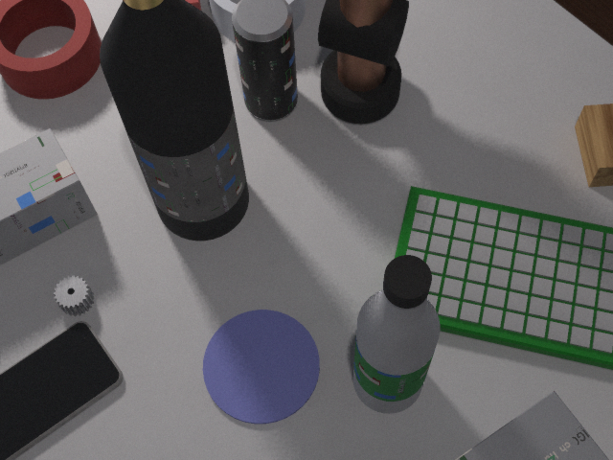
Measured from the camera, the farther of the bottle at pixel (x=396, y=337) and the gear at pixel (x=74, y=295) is the gear.
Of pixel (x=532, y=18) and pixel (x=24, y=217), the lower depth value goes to pixel (x=24, y=217).
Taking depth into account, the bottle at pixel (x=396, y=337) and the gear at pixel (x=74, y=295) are 31.9 centimeters apart.
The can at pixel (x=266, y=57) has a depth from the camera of 79.7 centimeters.
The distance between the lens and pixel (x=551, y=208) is 84.6 centimeters.
